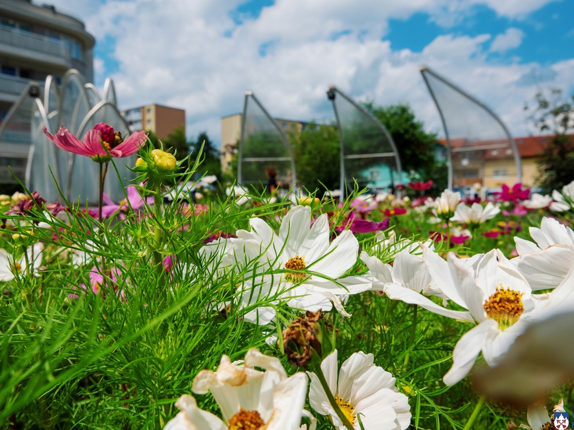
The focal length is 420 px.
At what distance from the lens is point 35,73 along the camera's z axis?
20144 millimetres

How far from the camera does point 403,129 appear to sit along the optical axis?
22.4m

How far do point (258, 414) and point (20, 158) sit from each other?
11.2 metres

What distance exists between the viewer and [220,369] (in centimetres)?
25

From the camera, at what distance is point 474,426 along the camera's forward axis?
0.52m

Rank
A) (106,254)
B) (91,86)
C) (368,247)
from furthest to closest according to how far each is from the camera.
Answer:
(91,86) → (368,247) → (106,254)

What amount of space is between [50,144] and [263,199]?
611 cm

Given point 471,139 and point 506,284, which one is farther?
point 471,139

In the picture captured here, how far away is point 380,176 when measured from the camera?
900 centimetres

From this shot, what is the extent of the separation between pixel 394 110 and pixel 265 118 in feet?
52.8

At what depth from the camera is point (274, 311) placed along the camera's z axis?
0.39 metres

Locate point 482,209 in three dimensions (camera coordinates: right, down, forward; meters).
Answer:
(0.61, -0.02, 1.32)

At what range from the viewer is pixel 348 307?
547 millimetres

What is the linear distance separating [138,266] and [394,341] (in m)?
0.31

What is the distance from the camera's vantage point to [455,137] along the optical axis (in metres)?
7.60

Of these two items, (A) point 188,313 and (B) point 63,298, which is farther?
(B) point 63,298

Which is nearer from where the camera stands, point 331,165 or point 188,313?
point 188,313

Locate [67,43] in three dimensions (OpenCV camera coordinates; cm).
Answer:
(-1137, -891, 2153)

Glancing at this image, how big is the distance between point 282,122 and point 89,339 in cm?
3528

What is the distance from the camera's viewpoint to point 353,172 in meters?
9.20

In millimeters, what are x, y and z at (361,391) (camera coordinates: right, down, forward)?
(64, 152, 360)

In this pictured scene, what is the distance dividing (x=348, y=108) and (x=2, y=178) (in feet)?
22.5

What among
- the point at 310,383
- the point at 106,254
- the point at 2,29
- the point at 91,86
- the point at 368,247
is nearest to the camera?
the point at 310,383
